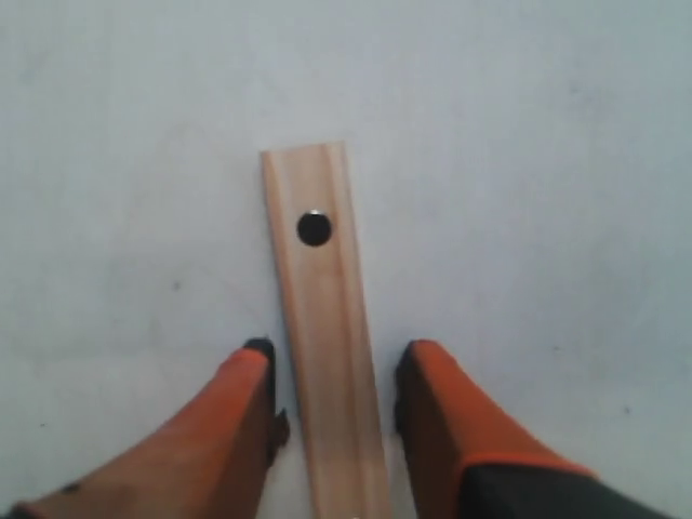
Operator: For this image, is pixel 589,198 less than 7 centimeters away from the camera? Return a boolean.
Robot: false
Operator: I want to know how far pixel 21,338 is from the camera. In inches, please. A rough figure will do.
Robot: 5 inches
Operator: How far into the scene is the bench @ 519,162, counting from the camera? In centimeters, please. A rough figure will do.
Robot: 12 centimeters
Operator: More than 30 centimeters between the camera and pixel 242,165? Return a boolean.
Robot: false
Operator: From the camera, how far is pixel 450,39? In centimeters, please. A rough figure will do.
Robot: 11 centimeters
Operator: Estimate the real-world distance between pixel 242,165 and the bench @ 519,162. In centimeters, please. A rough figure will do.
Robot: 6 centimeters
